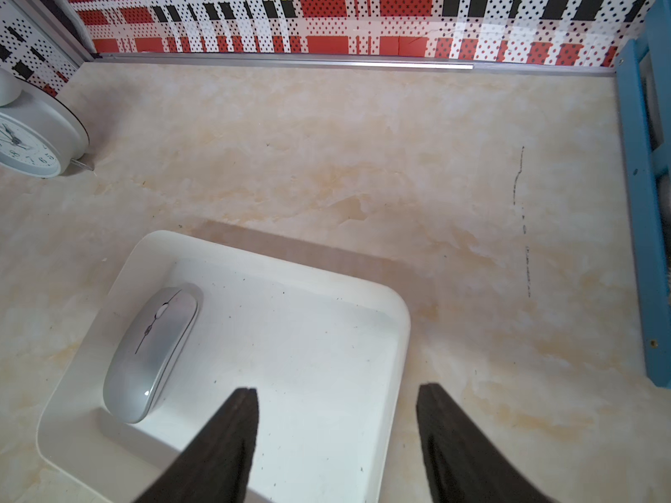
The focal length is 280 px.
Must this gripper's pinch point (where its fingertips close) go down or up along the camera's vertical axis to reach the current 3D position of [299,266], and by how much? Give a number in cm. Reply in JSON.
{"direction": "up", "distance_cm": 3.8}

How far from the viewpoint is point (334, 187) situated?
315 millimetres

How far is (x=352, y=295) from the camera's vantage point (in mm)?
247

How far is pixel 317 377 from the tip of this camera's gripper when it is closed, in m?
0.15

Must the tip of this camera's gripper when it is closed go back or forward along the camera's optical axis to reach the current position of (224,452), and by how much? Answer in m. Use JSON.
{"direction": "back", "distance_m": 0.026}

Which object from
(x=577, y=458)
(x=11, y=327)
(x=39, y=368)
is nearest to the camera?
(x=577, y=458)

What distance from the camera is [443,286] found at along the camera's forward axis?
9.85 inches

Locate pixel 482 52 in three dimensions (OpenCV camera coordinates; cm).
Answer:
(19.1, -24.1, 36.7)

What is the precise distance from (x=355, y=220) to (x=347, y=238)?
2.1cm

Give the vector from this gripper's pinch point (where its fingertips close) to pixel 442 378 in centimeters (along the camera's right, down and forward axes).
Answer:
(8.5, 4.3, 12.7)

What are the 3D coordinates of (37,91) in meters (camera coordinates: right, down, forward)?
(-0.365, -0.183, 0.336)

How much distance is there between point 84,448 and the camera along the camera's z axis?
0.23m

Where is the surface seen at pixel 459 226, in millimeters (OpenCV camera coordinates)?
(118, -22, 270)

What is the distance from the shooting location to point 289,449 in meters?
0.22

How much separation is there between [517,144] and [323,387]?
0.960ft

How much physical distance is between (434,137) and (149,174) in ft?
1.21

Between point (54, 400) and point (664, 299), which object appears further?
point (54, 400)

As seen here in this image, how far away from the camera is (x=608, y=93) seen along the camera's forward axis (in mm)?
297

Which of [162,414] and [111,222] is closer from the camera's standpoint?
[162,414]

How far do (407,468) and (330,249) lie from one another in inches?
6.97

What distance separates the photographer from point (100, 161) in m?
0.41

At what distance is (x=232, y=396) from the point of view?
8.6 cm

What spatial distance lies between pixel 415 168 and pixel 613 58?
0.26 m

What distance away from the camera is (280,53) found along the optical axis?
1.517ft

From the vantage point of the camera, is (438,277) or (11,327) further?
(11,327)

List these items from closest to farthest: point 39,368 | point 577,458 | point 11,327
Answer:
point 577,458 < point 39,368 < point 11,327

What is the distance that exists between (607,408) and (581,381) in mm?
19
